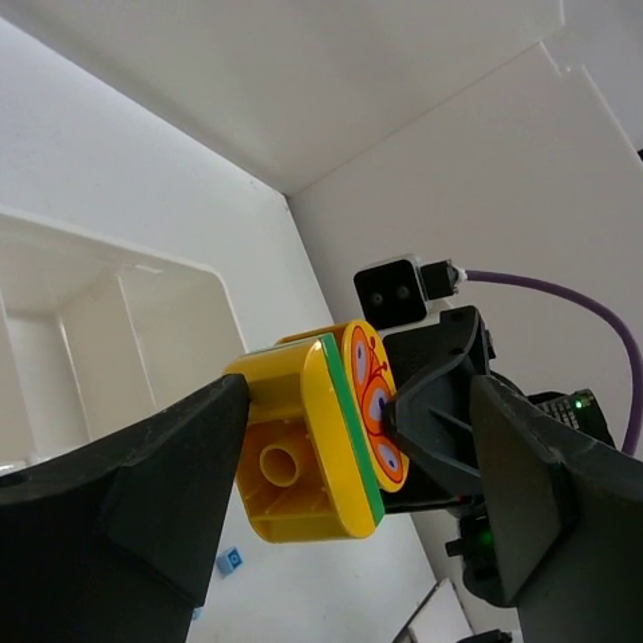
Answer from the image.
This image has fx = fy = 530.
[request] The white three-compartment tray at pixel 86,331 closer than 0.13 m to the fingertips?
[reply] No
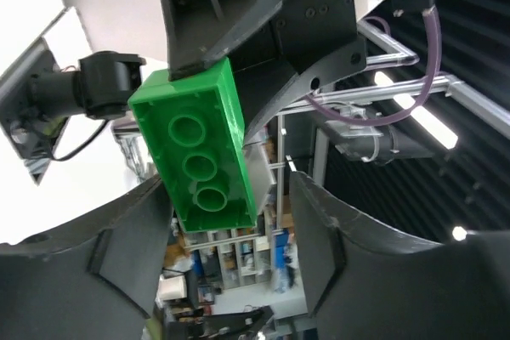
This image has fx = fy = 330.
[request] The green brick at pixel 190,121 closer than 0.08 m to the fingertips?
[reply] Yes
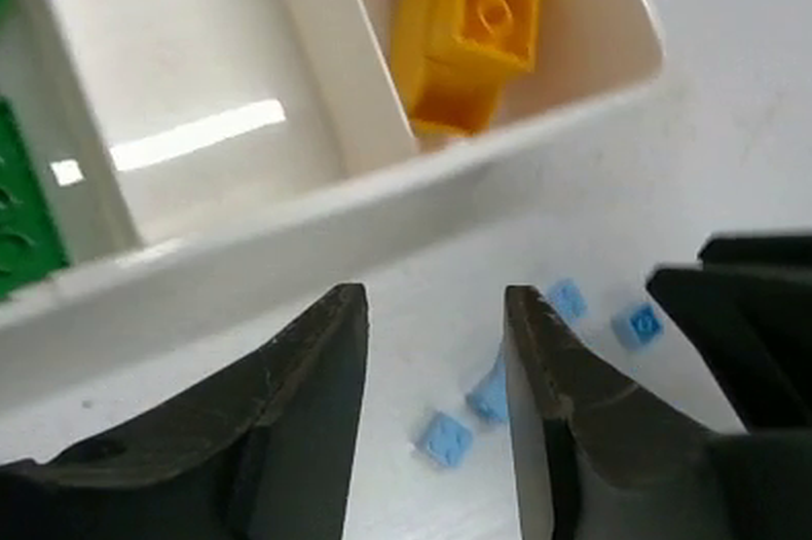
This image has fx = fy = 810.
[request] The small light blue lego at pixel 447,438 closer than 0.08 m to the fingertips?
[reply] No
